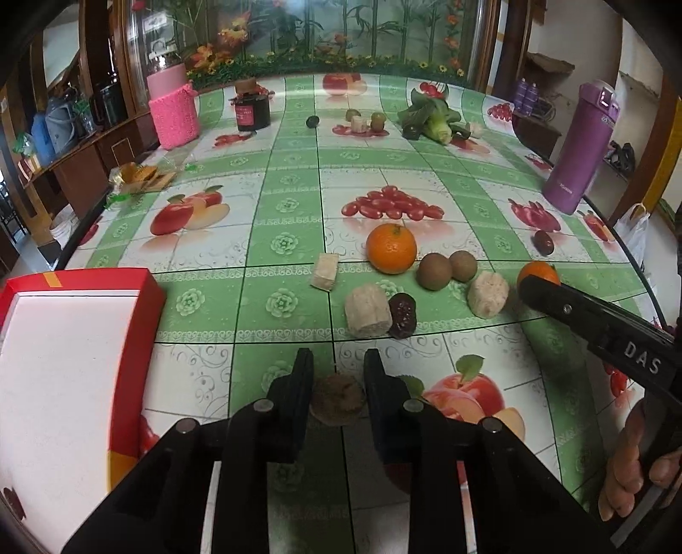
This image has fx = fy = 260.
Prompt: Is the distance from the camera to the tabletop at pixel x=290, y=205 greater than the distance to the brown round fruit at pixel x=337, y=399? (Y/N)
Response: Y

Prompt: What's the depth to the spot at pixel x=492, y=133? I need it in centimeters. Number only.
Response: 44.4

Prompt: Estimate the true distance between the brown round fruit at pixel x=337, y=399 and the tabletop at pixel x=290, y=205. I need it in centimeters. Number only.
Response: 17.1

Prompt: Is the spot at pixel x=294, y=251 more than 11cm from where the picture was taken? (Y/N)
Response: Y

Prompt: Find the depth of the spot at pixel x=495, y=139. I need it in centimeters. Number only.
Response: 42.2

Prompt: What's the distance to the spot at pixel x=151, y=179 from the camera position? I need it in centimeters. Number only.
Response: 24.5

